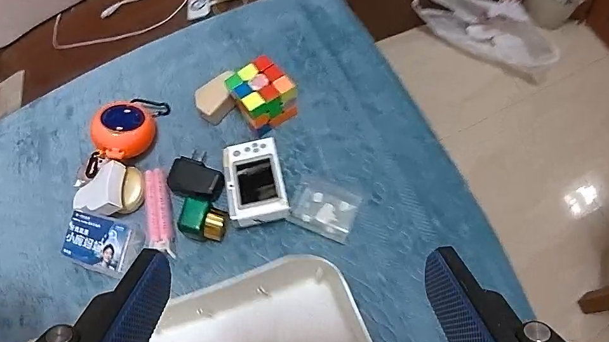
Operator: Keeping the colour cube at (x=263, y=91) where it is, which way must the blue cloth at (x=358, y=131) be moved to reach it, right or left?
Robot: left
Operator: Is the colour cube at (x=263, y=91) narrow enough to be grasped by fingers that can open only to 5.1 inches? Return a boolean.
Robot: true
